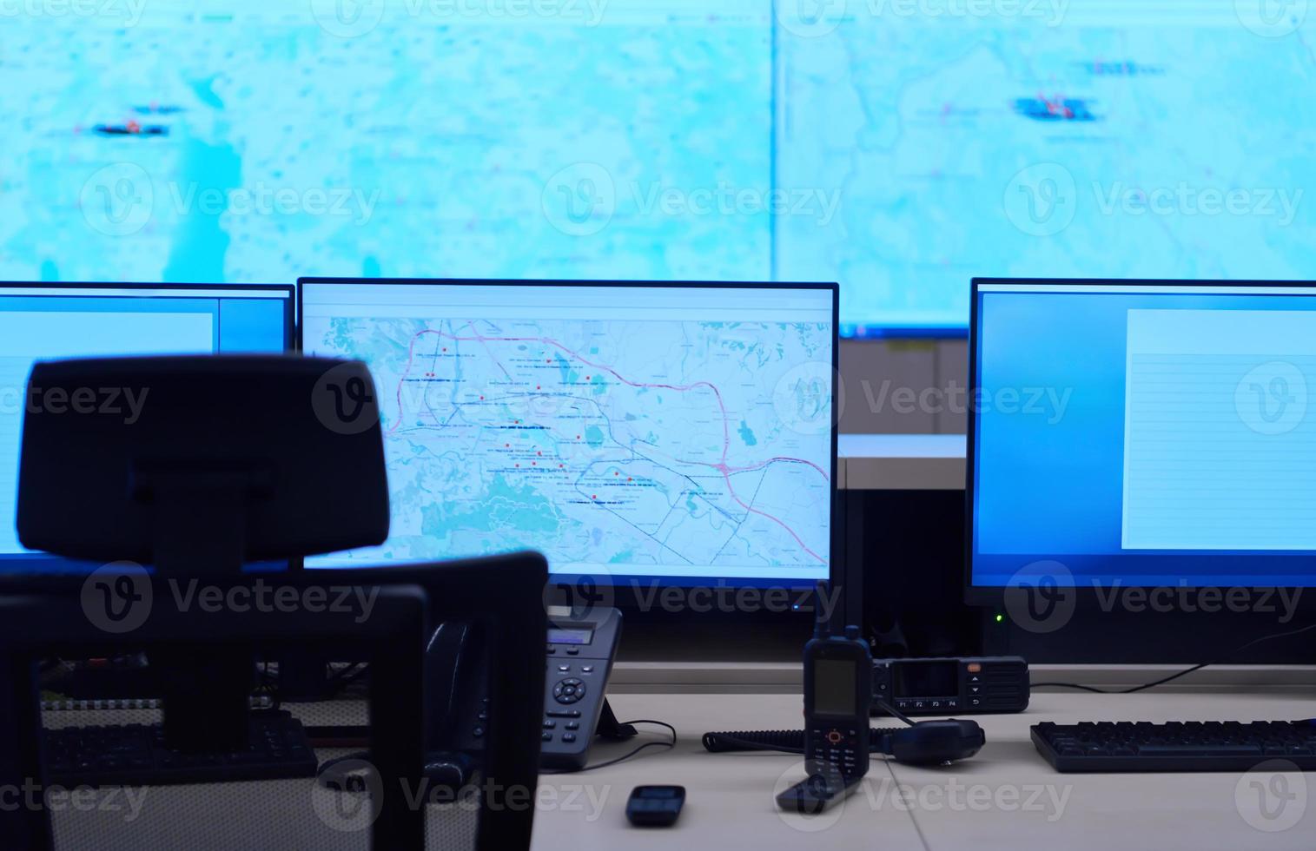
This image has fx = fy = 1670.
estimated depth of the computer keyboard at pixel x=168, y=764:
6.0 feet
